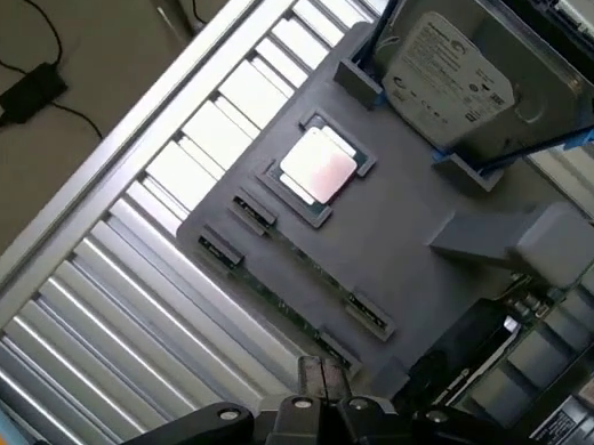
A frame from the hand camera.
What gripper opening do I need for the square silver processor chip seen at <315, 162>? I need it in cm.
4.3cm
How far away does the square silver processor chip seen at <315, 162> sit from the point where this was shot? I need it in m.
0.307m
